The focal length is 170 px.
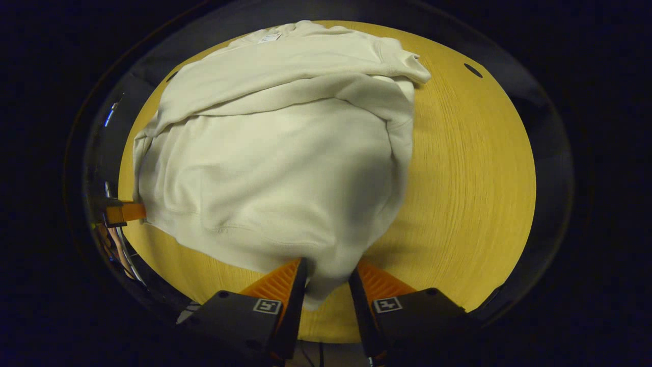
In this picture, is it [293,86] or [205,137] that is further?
[205,137]

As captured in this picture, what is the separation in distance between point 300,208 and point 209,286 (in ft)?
0.709

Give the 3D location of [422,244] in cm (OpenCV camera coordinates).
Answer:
(9.5, 6.5, 13.4)

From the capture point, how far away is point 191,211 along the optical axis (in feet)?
0.465

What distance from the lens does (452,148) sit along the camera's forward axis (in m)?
0.138

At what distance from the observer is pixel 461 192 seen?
13.4cm

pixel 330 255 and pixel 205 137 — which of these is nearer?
pixel 330 255

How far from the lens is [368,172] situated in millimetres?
130

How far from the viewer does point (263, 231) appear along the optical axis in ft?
0.439

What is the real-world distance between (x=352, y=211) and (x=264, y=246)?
0.289 ft

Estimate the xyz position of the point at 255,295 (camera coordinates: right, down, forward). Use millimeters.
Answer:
(-43, 75, 72)

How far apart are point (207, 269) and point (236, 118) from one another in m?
0.228

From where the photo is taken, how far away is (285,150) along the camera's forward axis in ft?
0.441

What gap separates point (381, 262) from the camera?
13.6 cm

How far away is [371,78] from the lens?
11.0 centimetres

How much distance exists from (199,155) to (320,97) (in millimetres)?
156

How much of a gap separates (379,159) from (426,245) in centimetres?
10.9

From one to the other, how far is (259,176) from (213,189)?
0.056 meters

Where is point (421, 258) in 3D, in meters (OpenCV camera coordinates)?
(0.097, 0.083, 0.132)

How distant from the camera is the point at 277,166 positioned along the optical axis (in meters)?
0.134
